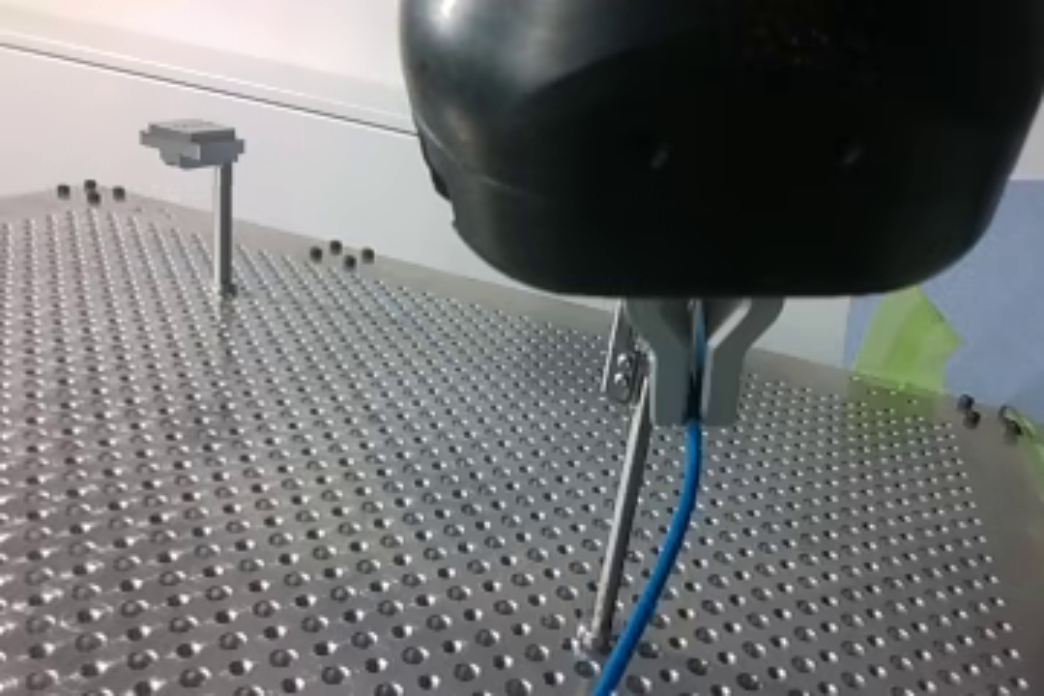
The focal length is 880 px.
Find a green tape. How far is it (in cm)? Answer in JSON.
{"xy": [912, 340], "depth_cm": 70.6}
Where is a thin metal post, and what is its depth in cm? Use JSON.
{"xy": [595, 636], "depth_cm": 34.0}
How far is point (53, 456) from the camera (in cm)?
39.5
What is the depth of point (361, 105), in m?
1.21
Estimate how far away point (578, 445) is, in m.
0.50
